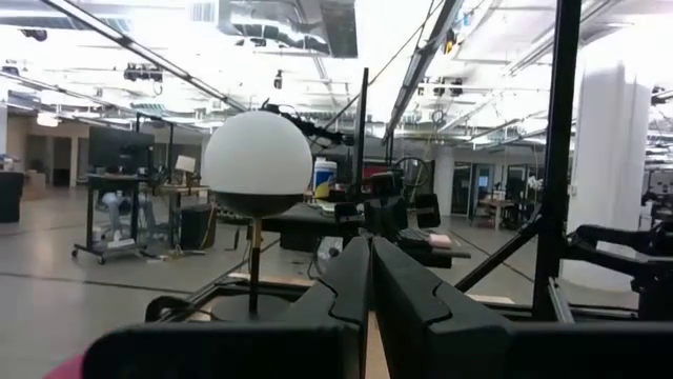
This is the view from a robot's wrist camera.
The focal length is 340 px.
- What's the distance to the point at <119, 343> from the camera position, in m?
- Around 0.04 metres.
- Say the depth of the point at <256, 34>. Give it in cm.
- About 393 centimetres.
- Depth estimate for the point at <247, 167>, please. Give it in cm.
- Close to 72 centimetres.
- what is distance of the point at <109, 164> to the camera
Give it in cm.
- About 403 centimetres from the camera.
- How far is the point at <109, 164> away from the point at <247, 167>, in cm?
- Estimated: 419 centimetres.
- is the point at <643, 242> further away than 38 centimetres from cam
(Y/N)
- Y
